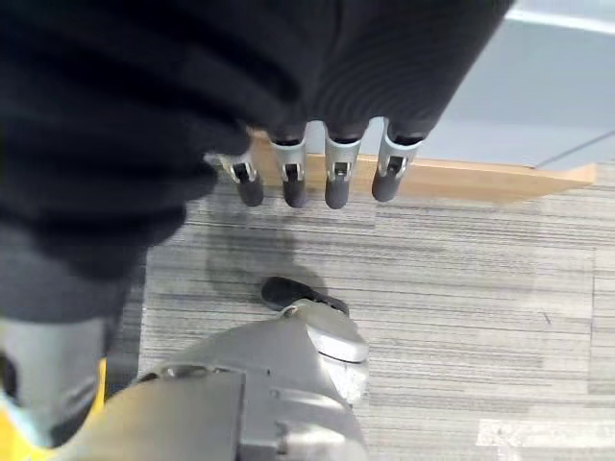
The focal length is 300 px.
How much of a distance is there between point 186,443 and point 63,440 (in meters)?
0.06

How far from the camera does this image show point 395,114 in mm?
102

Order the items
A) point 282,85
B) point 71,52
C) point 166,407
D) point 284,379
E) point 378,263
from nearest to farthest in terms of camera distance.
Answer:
point 71,52 < point 282,85 < point 166,407 < point 284,379 < point 378,263

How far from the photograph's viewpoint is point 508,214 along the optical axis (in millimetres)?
633

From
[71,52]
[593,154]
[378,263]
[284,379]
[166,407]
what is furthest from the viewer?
[378,263]

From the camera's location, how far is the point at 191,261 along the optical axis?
23.56 inches

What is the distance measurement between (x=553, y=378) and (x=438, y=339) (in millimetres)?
259

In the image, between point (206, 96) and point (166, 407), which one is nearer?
point (206, 96)

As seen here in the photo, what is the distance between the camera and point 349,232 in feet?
2.02

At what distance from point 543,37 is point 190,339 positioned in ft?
2.07

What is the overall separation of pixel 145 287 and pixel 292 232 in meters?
0.31

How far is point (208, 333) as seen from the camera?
1.977ft

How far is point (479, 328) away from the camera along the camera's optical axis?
63.6 centimetres

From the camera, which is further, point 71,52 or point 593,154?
point 593,154

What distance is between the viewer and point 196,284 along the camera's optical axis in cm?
60.0

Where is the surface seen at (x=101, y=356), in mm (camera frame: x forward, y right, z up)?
(99, -62, -36)

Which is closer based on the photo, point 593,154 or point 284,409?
point 284,409

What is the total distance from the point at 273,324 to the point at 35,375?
14.1 cm

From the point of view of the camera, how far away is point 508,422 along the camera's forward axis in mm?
633

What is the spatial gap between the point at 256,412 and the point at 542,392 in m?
0.80

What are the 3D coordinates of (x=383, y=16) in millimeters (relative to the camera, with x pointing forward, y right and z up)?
(62, 18, 46)

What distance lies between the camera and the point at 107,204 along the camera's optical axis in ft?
0.19

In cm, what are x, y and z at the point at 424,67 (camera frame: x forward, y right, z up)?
(7.8, 3.3, 4.5)
